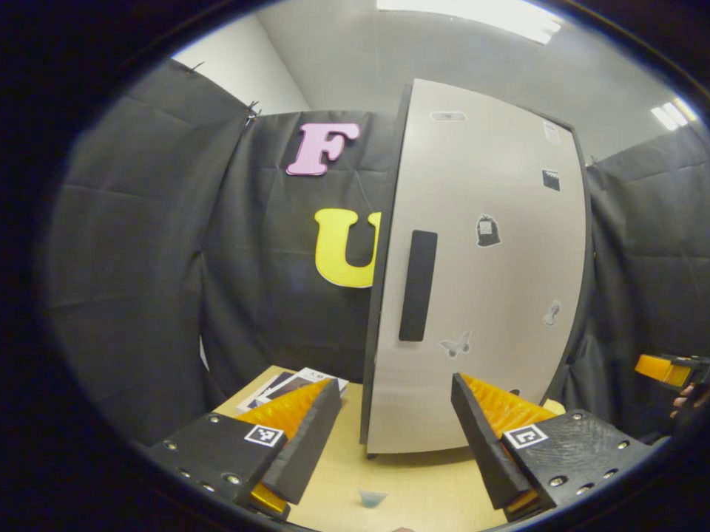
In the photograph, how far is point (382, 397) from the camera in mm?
392

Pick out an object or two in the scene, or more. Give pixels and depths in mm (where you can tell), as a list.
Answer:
- black vertical handle (418,284): 378 mm
- small bluish scrap (371,497)
- cabinet (487,296): 365 mm
- wooden table (412,480)

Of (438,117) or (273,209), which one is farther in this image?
(273,209)

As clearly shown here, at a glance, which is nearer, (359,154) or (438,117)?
(438,117)

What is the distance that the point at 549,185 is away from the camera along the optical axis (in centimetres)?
34.4

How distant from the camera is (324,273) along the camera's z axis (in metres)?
1.01

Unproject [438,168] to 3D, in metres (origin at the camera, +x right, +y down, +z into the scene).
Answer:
(0.143, -0.201, 0.370)

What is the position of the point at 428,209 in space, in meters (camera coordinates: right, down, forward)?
(0.121, -0.109, 0.373)

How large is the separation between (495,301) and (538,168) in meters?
0.34

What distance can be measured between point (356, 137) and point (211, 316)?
1245mm

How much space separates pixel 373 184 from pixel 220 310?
3.290 feet

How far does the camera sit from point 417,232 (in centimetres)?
37.6

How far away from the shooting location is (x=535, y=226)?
1.149 ft

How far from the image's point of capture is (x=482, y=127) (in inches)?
14.13

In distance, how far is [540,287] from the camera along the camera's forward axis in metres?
0.35

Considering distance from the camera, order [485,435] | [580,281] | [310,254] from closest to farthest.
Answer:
[485,435]
[580,281]
[310,254]

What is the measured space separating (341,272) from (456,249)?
2.227 feet

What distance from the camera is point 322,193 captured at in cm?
105.0
